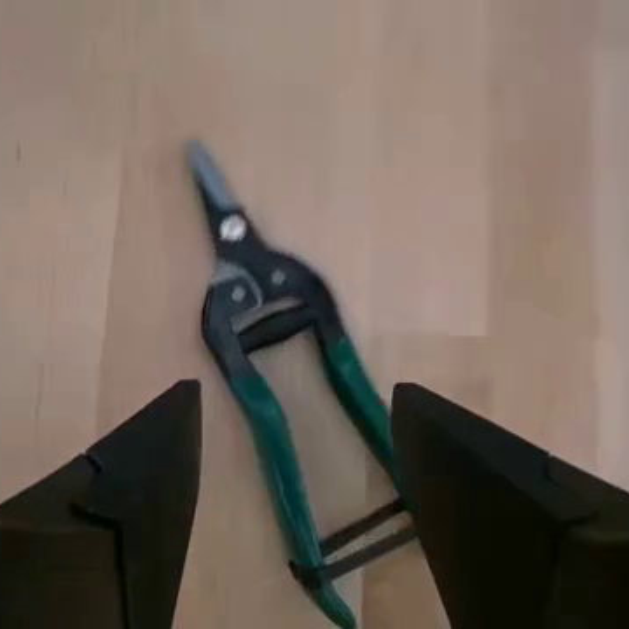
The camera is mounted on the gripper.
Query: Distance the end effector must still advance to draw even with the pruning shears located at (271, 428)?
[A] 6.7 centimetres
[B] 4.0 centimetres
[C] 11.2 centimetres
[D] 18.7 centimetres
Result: A
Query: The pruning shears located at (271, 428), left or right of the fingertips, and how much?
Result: left: 0.4 centimetres
